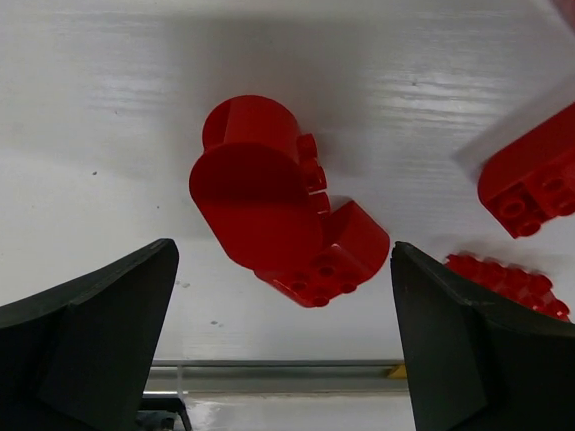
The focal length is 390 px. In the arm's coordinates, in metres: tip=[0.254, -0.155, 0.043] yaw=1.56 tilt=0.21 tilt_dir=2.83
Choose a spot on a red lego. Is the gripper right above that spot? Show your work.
Red lego: pixel (551, 170)
Where the gripper would land: (277, 250)
Error right in the picture ≈ 0.102 m
Error up in the picture ≈ 0.028 m
Picture right, in the arm's axes = (cos(yaw), sin(yaw)) = (cos(1.56), sin(1.56)) = (0.011, 1.000)
Picture up, in the arm's axes = (-sin(yaw), cos(yaw)) = (-1.000, 0.011)
Move = error right · picture right + error up · picture up = 0.102 · (0.011, 1.000) + 0.028 · (-1.000, 0.011) = (-0.027, 0.102) m
Goal = tip + move = (0.254, -0.155) + (-0.027, 0.102) = (0.227, -0.053) m
Distance to move = √((-0.027)² + 0.102²) = 0.106 m
Lined up (within 0.02 m)? 0.106 ≥ 0.02, so no
